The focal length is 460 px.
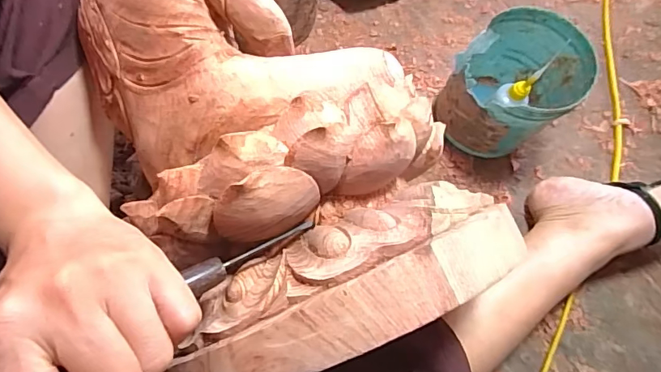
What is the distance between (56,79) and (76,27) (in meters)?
0.041

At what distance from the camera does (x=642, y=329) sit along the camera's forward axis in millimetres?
490

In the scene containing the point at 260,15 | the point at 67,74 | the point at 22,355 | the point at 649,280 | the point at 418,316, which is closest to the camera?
the point at 22,355

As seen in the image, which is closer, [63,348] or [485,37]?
[63,348]

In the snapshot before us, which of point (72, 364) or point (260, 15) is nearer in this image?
point (72, 364)

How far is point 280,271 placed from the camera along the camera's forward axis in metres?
0.236

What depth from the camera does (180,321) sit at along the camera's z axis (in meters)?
0.190

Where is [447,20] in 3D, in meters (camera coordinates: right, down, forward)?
(0.145, -0.208, 0.580)

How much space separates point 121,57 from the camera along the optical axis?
0.956ft

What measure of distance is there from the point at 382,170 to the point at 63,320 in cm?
16.6

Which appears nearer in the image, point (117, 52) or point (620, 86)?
point (117, 52)

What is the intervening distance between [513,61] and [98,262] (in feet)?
1.561

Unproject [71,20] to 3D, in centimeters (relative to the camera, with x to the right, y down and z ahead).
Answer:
(-18.9, -12.0, 31.1)

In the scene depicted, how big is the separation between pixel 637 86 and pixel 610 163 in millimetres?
109

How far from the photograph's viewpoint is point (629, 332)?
19.20 inches

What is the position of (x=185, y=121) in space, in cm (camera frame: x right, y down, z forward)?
(-8.6, -3.8, 26.1)

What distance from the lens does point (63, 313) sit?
165 millimetres

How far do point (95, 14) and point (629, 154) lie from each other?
0.567 m

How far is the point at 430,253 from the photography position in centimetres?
22.2

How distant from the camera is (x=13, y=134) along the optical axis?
23.3 cm

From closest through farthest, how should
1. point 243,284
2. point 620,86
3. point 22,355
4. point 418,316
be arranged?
point 22,355, point 418,316, point 243,284, point 620,86

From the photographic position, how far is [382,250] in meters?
0.219

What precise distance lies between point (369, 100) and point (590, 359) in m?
0.380
